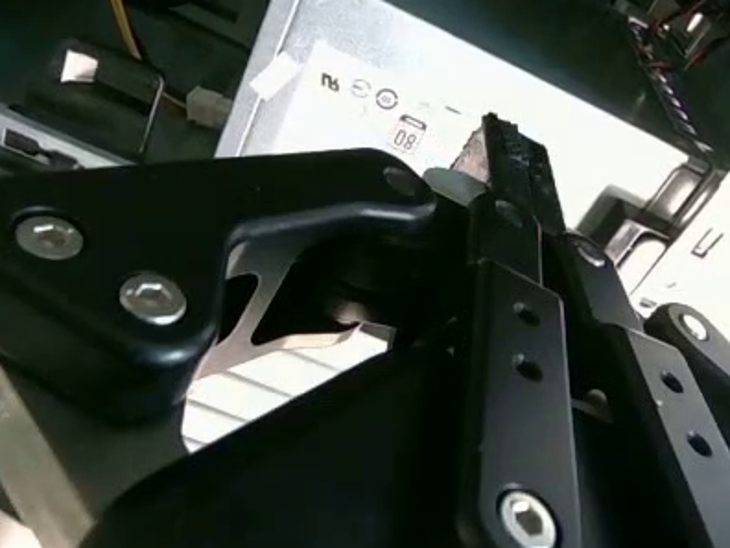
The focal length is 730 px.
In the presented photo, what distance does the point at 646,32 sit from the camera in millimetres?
308

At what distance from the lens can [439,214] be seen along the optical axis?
0.390ft

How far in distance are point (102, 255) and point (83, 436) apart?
0.72 inches

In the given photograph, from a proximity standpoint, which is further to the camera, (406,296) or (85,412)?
(406,296)

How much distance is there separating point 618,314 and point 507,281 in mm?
23

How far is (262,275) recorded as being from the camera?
0.333 feet

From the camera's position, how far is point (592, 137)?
0.211 m

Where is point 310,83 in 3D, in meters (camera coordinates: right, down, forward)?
(-0.016, -0.056, 0.214)

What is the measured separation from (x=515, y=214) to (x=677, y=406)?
0.048 m

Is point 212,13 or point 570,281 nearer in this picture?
point 570,281

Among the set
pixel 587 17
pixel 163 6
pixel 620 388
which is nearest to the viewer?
pixel 620 388

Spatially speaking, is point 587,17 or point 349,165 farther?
point 587,17

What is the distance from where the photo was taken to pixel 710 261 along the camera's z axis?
0.709 feet

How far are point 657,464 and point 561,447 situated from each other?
13mm

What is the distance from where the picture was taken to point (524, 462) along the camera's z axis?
70mm

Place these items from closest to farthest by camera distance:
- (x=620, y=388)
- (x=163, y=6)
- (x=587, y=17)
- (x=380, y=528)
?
(x=380, y=528), (x=620, y=388), (x=587, y=17), (x=163, y=6)

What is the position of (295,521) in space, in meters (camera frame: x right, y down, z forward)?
(-0.006, 0.021, 0.066)

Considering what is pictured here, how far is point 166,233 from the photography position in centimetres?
8.7

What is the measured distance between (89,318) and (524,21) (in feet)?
0.700

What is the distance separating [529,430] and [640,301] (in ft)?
0.558

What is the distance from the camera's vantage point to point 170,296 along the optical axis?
7.9cm

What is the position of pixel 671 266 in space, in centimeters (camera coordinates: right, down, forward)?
(9.6, -0.2, 21.9)

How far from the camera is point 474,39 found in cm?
20.5
